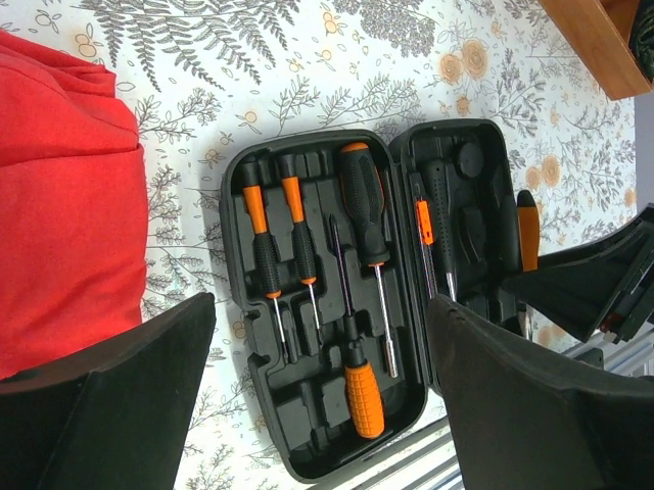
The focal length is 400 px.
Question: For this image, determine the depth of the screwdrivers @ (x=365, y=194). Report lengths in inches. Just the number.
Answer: 12.0

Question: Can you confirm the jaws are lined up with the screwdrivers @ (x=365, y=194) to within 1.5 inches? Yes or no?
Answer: No

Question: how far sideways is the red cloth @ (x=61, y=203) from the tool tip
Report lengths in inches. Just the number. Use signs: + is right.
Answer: -5.3

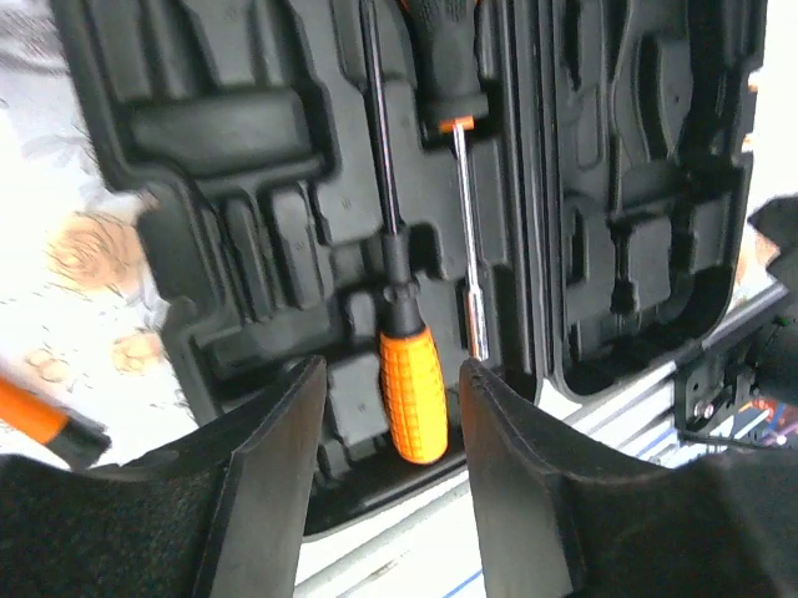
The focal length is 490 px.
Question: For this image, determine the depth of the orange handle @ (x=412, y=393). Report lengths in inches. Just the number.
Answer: 7.8

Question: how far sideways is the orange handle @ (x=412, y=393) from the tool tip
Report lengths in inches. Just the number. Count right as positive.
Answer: 0.3

